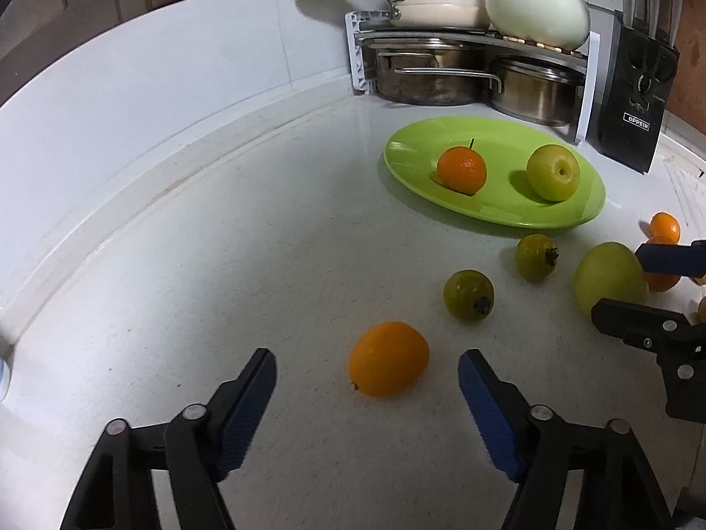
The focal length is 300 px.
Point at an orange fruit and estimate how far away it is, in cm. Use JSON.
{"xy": [387, 360], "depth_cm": 12.1}
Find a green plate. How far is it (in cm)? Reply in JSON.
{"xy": [506, 199], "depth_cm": 22.2}
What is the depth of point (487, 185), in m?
0.239
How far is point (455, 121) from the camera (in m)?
0.318
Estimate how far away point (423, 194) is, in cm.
20.9
